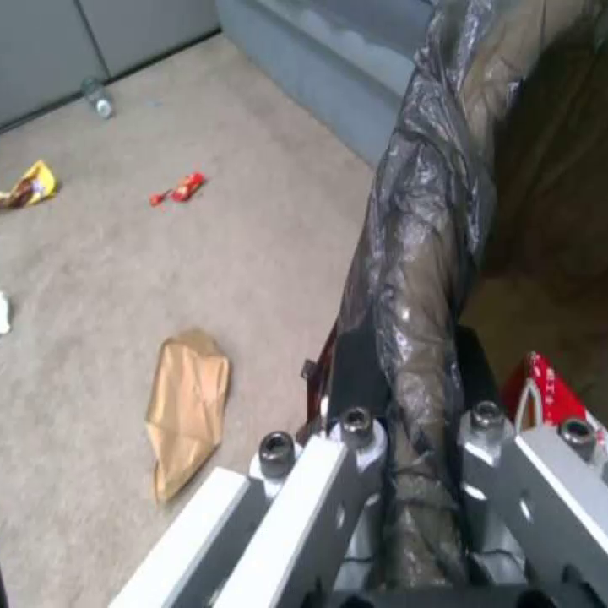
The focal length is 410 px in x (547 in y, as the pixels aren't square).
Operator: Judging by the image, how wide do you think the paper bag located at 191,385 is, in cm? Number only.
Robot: 11.6
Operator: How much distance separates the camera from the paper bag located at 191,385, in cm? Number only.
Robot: 63.3
